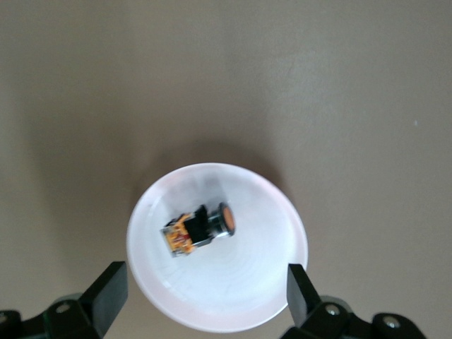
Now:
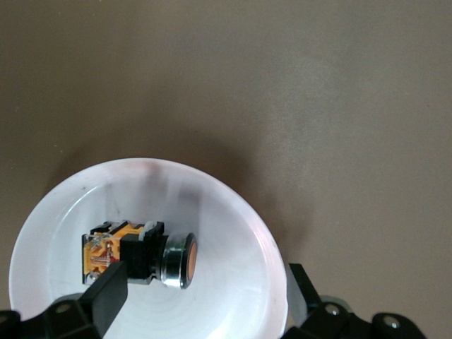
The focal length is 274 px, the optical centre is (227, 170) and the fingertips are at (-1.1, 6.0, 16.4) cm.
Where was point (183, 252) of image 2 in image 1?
[220, 214]
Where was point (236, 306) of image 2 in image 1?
[274, 237]
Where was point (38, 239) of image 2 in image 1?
[138, 246]
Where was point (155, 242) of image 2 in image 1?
[202, 216]
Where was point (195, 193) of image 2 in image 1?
[214, 178]
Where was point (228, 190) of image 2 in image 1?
[232, 167]
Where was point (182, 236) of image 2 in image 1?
[216, 206]
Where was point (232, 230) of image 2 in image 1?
[246, 190]
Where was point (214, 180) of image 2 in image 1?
[221, 165]
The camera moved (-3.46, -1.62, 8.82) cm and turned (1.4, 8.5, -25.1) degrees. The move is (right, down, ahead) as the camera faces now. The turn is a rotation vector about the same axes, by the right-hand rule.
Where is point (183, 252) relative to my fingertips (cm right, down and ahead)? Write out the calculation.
Same point in image 1: (220, 214)
Lens distortion: small
With the camera's turn undone = (220, 214) rotated by (-1.4, -8.5, 25.1) degrees = (160, 205)
Shift in y = 205 - 252 = -47 px
Pixels from centre = 205 - 170 = 35 px
Depth = (focal length × move down - pixels from centre × move ahead) / shift = (274 × (-1.62) - 35 × 8.82) / (-47) = (-443.88 - 308.7) / (-47) = -752.58 / (-47) = 16.0 cm
Right of the camera = (x - centre x) × depth / focal length = (183 - 227) × 16.0 / 274 = -2.6 cm
Down from the camera = (y - centre y) × depth / focal length = (252 - 170) × 16.0 / 274 = 4.8 cm
From the fingertips = (right, down, depth) - fingertips = (-2.6, 4.8, 16.0) - (-1.1, 6.0, 16.4) = (-1.5, -1.2, -0.4) cm
Between the fingers? maybe
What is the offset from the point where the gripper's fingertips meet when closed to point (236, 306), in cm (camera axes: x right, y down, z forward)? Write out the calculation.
Same point in image 1: (274, 237)
Lens distortion: small
With the camera's turn undone = (274, 237) rotated by (-1.4, -8.5, 25.1) degrees = (200, 248)
Shift in y = 248 - 306 = -58 px
Pixels from centre = 248 - 170 = 78 px
Depth = (focal length × move down - pixels from centre × move ahead) / shift = (274 × (-1.62) - 78 × 8.82) / (-58) = (-443.88 - 687.96) / (-58) = -1131.84 / (-58) = 19.5 cm
Right of the camera = (x - centre x) × depth / focal length = (236 - 227) × 19.5 / 274 = 0.6 cm
Down from the camera = (y - centre y) × depth / focal length = (306 - 170) × 19.5 / 274 = 9.7 cm
From the fingertips = (right, down, depth) - fingertips = (0.6, 9.7, 19.5) - (-1.1, 6.0, 16.4) = (1.7, 3.7, 3.1) cm
Between the fingers? no
